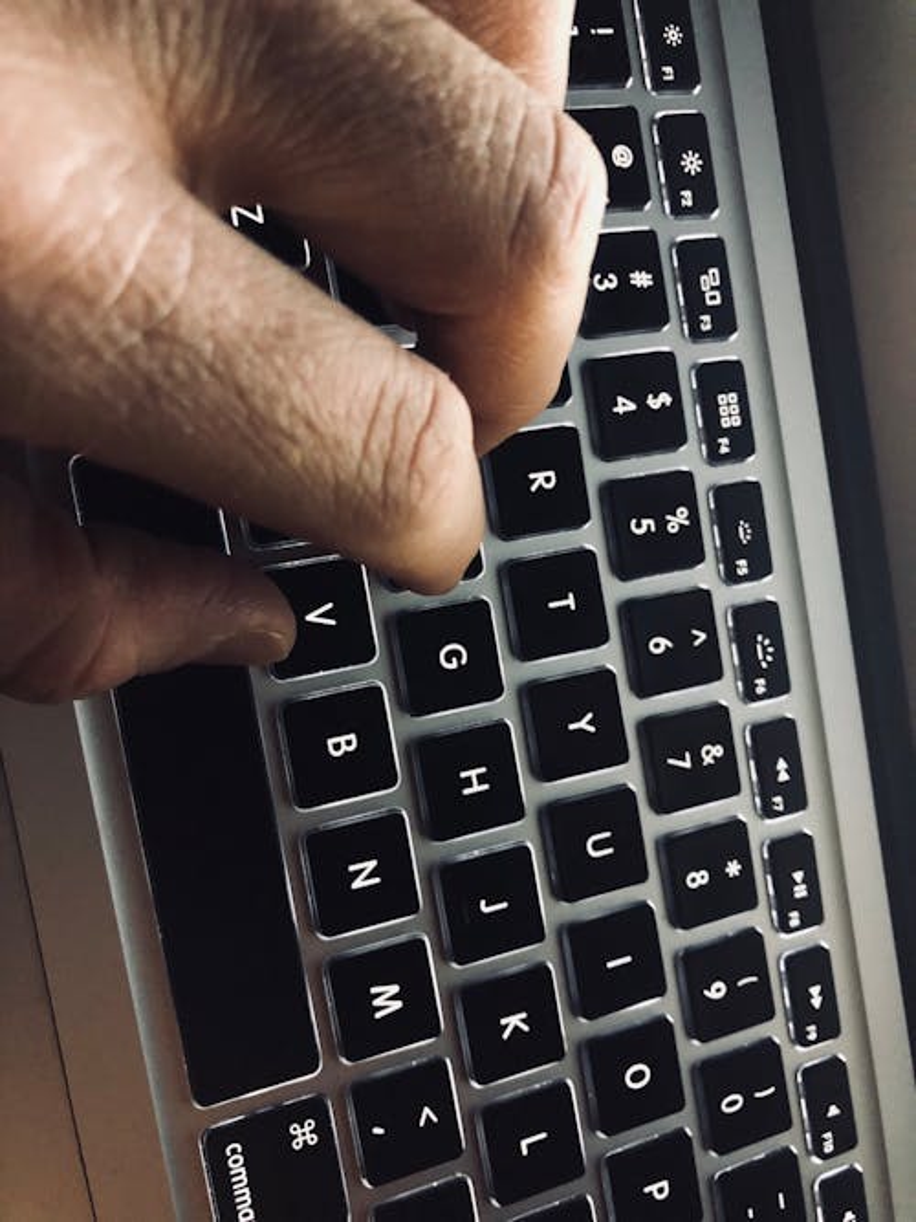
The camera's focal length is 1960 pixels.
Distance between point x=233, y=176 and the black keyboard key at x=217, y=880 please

11 centimeters

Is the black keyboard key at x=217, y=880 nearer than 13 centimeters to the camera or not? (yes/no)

no

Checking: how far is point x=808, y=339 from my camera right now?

32 centimeters

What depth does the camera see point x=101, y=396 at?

22 centimeters

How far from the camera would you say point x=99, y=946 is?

28 centimeters

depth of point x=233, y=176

23 centimeters

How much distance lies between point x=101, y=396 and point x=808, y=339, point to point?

14 centimeters

